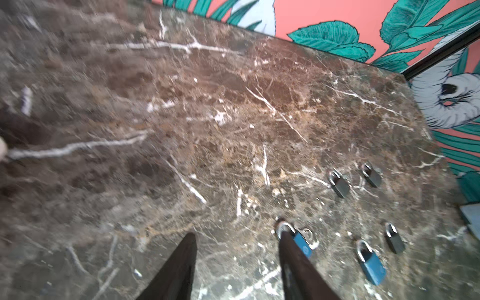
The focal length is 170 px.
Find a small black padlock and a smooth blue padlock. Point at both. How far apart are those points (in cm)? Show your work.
Small black padlock: at (394, 240), depth: about 33.0 cm
Smooth blue padlock: at (372, 267), depth: about 29.0 cm
Gap across the image: about 7.8 cm
Depth gap = 33.0 - 29.0 = 4.0 cm
Distance = sqrt(gap across the image^2 + depth gap^2) = sqrt(7.8^2 + 4.0^2) = 8.8 cm
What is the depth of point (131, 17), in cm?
32.6
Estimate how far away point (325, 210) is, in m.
0.32
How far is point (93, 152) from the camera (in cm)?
23.0
